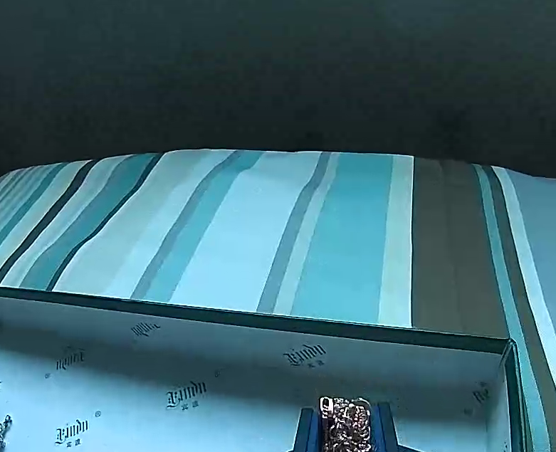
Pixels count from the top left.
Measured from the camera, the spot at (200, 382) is 17.9 centimetres away.
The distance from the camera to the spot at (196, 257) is 25.1 centimetres.
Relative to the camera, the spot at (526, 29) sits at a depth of 43.2 centimetres.
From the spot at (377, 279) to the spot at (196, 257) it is 10.4 centimetres.
